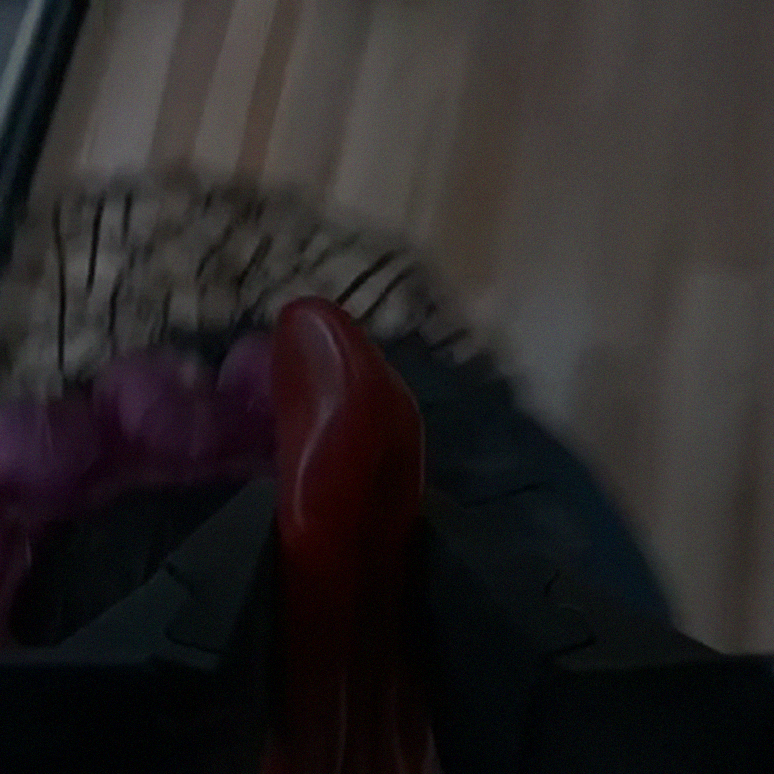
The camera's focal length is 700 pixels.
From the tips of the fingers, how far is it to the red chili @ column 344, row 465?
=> ~0.030 m
